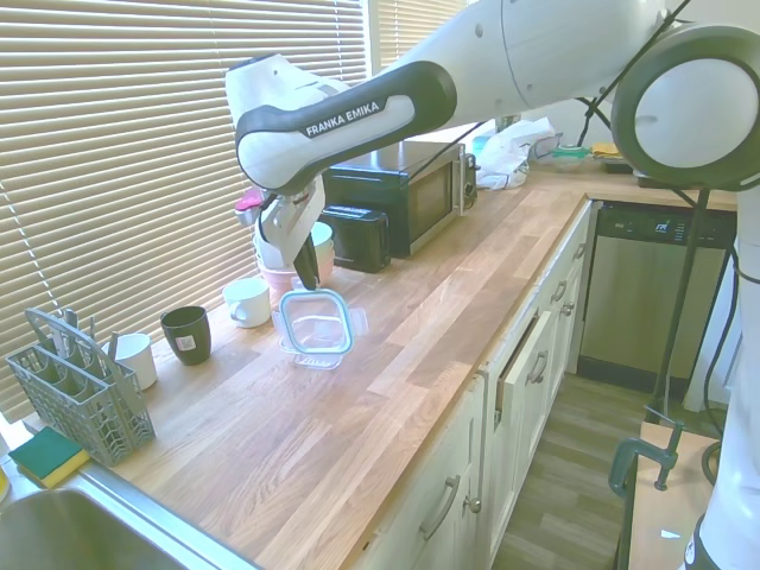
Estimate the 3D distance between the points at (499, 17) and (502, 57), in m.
0.031
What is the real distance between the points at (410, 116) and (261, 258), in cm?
30.8
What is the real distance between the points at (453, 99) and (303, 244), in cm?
36.6
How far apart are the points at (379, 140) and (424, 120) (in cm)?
4.8
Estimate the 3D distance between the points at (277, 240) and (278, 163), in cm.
15.1
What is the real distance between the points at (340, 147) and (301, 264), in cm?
30.7
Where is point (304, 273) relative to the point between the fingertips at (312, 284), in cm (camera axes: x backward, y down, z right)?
2.7, -1.7, -0.9
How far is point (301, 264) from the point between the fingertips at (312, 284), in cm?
5.5
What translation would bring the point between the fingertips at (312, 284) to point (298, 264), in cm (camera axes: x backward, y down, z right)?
4.2, -3.2, -1.7
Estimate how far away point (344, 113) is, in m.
0.440
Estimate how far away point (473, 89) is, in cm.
41.5
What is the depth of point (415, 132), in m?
0.434
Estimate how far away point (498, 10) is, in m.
0.391
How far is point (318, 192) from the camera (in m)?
0.757
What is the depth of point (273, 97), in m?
0.571
